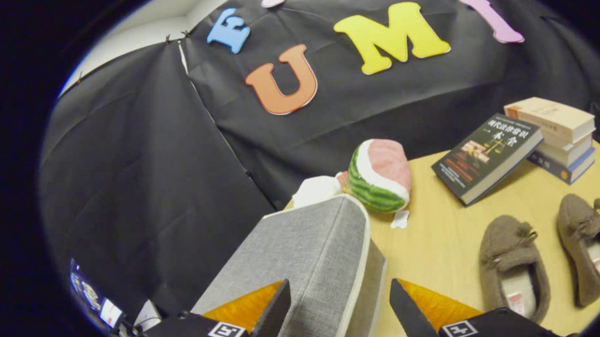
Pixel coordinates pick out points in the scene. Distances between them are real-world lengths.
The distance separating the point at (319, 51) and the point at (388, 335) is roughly 38.5 inches.
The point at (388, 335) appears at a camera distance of 7.0 inches.
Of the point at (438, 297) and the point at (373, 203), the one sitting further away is the point at (373, 203).
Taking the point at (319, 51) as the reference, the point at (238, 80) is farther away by 9.2 inches.
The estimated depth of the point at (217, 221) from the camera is 37.2 inches.
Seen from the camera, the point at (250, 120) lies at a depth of 38.7 inches.
